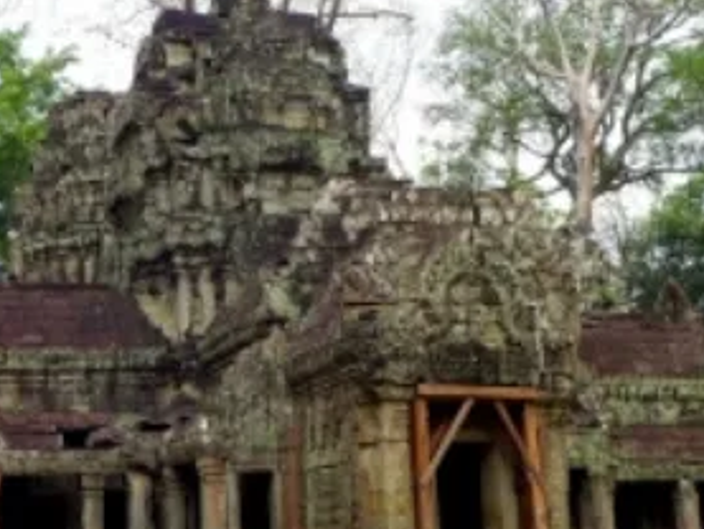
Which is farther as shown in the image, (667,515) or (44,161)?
(44,161)

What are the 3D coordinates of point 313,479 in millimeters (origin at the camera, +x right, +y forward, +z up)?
(-448, 16935, -2473)

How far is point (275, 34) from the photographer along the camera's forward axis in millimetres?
25194

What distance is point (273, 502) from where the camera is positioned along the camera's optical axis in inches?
729

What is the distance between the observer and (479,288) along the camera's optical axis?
16.2 meters

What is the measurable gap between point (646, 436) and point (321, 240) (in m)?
6.71

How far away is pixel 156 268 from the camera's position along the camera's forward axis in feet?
81.3

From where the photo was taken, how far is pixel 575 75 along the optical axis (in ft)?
125

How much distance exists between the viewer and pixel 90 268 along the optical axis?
32636 mm

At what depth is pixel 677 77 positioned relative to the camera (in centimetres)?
3781

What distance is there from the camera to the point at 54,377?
74.2 ft

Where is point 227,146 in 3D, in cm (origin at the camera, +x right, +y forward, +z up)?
(-209, 2446, 198)

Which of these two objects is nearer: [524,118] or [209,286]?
[209,286]

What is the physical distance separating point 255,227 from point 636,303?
2594cm

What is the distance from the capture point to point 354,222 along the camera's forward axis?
2139 cm

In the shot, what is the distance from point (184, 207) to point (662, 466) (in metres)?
8.78

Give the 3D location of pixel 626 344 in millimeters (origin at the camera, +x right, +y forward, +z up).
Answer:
(4683, 25988, -1383)

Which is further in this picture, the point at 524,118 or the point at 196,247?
the point at 524,118

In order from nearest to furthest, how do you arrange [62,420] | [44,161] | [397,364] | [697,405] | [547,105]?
[397,364], [62,420], [697,405], [44,161], [547,105]

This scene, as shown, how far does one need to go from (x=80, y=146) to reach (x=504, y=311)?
762 inches

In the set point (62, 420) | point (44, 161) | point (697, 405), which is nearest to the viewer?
point (62, 420)

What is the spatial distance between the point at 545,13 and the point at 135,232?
15.9 m

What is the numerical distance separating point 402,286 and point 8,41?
35.4 meters
